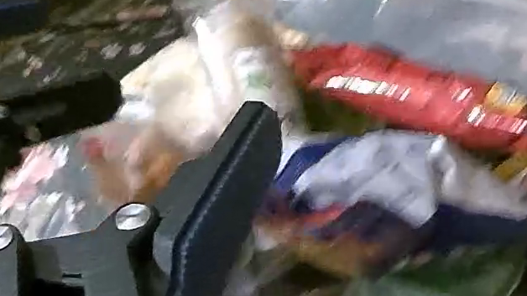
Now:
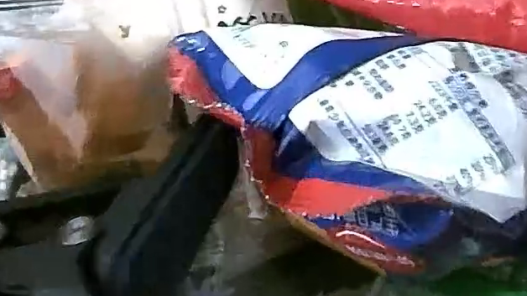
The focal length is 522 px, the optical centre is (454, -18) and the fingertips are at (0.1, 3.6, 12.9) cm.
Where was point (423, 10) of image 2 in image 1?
[379, 102]
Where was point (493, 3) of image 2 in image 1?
[420, 101]
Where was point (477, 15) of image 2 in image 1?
[411, 108]
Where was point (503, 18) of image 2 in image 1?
[425, 111]
